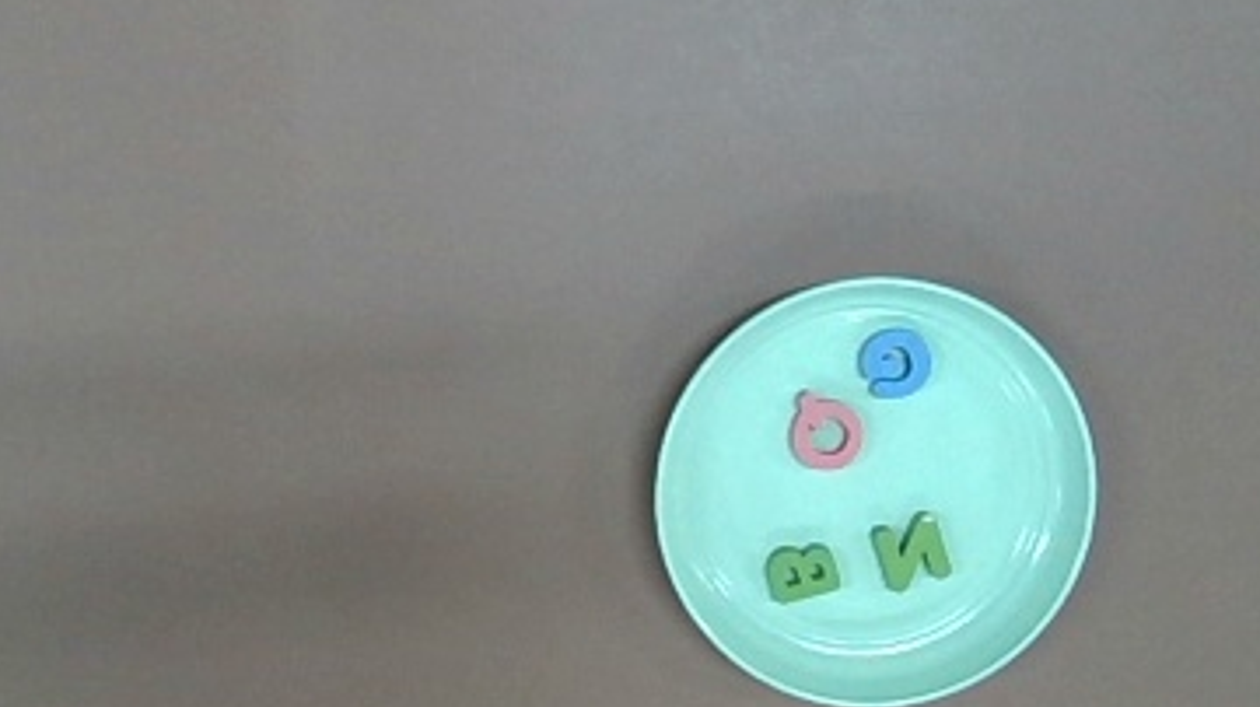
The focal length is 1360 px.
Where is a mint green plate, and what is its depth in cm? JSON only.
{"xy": [876, 484], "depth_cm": 62.4}
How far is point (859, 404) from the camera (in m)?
0.62
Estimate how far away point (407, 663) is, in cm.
64.2
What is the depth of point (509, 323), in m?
0.62
